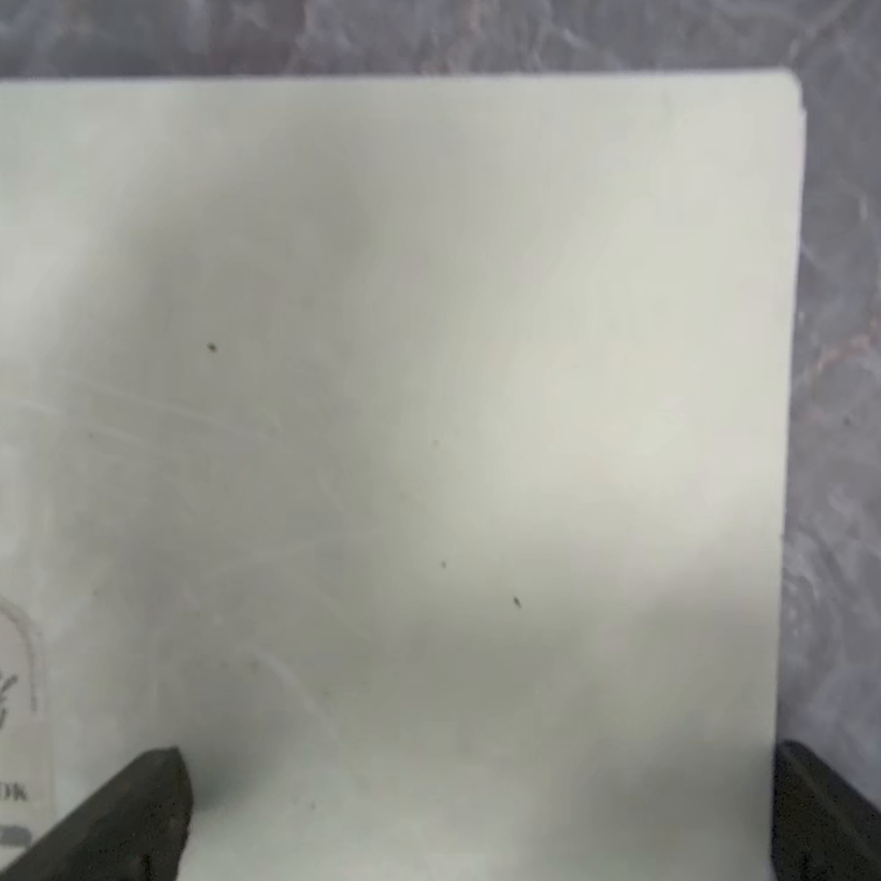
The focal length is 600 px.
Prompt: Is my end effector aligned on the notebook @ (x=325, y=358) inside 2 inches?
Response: no

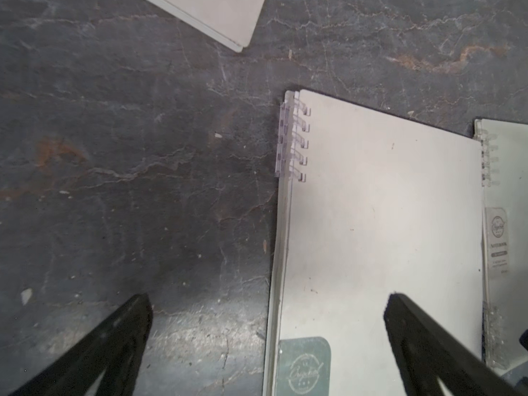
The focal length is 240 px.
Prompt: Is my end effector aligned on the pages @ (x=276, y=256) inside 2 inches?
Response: yes

